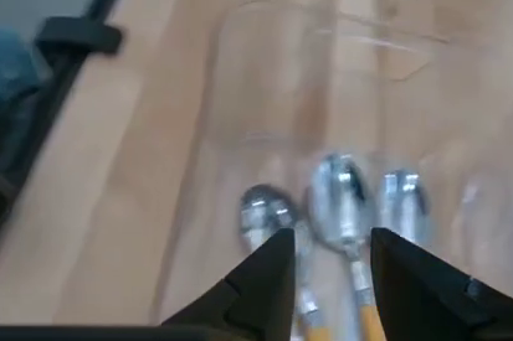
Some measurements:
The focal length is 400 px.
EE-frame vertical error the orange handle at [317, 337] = Down 10.7 centimetres
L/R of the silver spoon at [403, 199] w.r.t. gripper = Right
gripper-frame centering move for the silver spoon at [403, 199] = Right 6.0 centimetres and down 5.1 centimetres
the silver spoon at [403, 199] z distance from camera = 26.1 centimetres
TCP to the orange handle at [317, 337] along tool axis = 8.0 centimetres
